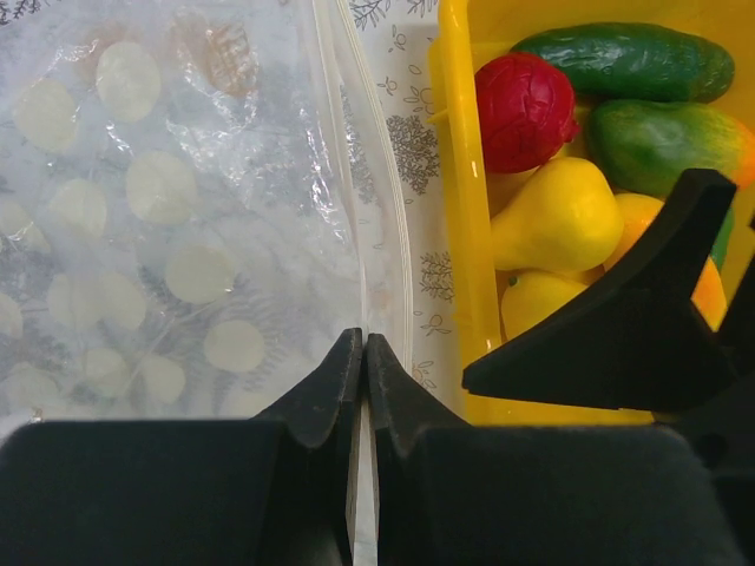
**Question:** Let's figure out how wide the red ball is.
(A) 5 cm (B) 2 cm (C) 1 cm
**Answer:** (A)

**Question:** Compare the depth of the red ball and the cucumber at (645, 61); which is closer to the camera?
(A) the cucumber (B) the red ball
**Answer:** (B)

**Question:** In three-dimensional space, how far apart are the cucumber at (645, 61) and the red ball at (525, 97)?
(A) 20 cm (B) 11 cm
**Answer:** (B)

